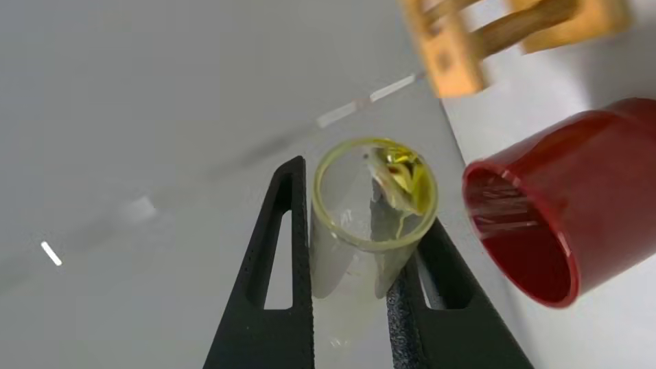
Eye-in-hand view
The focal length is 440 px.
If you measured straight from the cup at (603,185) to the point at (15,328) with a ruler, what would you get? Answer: 45.5 centimetres
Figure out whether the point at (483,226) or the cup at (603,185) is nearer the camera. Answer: The cup at (603,185)
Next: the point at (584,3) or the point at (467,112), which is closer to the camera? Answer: The point at (584,3)
